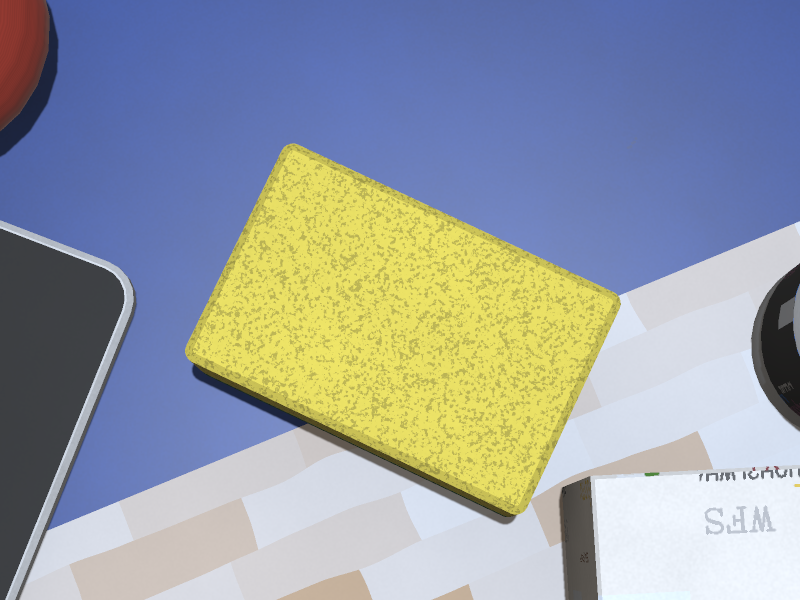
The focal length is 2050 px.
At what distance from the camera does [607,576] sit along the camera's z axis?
0.42 m

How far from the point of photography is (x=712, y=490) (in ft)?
1.40

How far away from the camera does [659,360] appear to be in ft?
1.68

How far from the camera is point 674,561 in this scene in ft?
1.40

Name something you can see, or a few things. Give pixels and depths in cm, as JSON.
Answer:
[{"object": "sponge", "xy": [402, 330], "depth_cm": 47.2}]

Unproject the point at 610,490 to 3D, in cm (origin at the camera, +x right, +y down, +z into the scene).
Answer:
(4.4, 4.0, 42.7)

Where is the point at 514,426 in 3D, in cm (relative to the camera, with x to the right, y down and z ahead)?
(2.6, 2.9, 46.9)

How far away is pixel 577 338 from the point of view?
1.546ft

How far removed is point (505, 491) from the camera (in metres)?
0.47

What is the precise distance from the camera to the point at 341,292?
47.3 centimetres

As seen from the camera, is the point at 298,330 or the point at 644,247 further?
the point at 644,247

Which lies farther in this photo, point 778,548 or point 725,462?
point 725,462

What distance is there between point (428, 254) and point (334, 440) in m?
0.06

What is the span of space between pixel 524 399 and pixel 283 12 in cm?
12.5

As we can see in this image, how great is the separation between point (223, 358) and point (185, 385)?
0.04m

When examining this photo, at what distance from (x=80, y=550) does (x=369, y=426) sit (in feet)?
0.29

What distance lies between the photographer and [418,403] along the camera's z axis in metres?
0.47

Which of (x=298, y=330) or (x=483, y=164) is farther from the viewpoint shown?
(x=483, y=164)
